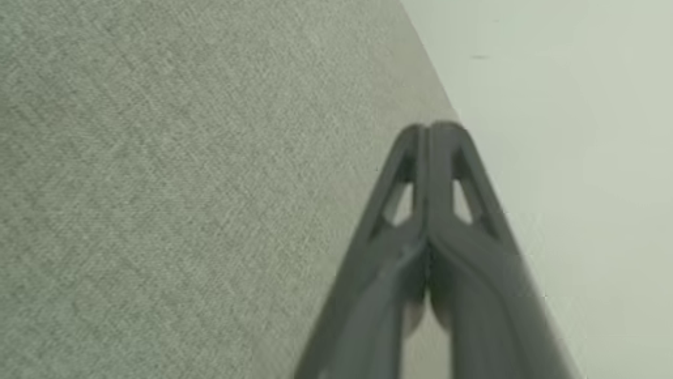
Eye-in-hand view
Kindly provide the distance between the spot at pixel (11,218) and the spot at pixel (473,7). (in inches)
~20.9 in
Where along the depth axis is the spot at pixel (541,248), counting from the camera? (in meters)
~0.793 m
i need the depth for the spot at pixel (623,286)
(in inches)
~32.0 in
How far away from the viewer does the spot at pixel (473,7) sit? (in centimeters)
~61.6 cm
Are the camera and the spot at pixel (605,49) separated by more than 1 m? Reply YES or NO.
NO
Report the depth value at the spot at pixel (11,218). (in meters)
~0.174 m
